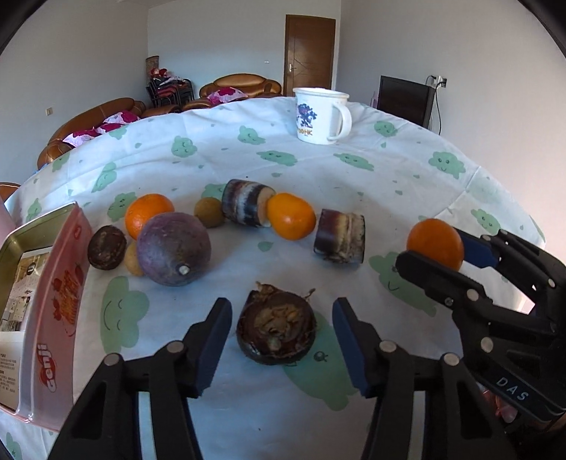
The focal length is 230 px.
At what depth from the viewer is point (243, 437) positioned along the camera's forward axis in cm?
7.4

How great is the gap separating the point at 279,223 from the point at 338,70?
439.0 cm

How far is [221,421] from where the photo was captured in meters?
0.080

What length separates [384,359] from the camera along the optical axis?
6.4 cm

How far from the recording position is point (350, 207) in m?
0.224

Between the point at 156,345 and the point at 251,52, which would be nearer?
the point at 156,345

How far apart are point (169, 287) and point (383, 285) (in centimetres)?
15.4

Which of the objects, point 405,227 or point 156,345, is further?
point 405,227

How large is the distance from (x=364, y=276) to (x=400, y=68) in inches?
93.36

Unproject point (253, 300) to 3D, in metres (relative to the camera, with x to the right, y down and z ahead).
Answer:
(-0.015, 0.037, 0.116)

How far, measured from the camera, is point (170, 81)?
2.889 meters

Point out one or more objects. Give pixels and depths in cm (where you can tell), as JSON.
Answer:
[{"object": "dark brown husky fruit", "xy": [277, 327], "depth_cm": 10.0}, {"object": "open pink tin box", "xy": [46, 288]}, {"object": "big purple fruit", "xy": [173, 248], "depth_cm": 11.9}, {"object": "white mug", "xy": [318, 116], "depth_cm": 33.8}]

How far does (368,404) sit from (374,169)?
0.299m

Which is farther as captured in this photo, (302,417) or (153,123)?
(153,123)

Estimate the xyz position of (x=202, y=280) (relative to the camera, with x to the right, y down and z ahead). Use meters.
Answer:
(-0.056, 0.035, 0.149)

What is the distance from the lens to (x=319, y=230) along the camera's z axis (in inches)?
6.08

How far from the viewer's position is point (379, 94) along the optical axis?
1601 millimetres

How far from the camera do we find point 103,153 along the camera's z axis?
0.288 meters
